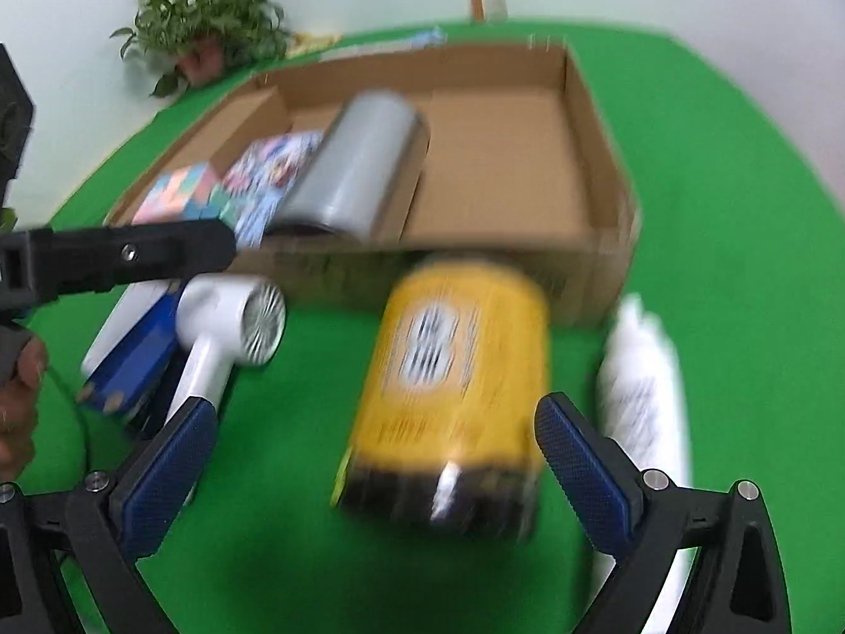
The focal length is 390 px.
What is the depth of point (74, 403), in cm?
29.9
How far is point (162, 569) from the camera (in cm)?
18.6
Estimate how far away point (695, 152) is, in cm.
32.5
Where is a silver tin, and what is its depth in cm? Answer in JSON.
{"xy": [361, 169], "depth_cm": 28.6}
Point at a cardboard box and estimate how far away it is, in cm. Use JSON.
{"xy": [600, 176], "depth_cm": 27.1}
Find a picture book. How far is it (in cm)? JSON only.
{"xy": [274, 169], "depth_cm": 39.2}
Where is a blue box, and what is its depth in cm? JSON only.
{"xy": [142, 358], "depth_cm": 25.5}
